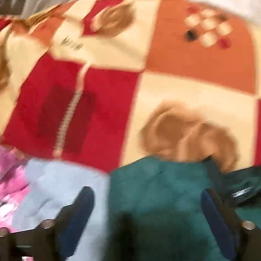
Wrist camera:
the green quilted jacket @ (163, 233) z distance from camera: 7.4 inches.
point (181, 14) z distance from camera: 13.8 inches.
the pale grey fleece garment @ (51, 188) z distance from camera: 10.7 inches.
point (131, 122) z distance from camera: 13.6 inches.
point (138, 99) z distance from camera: 13.8 inches.
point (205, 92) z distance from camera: 12.9 inches.
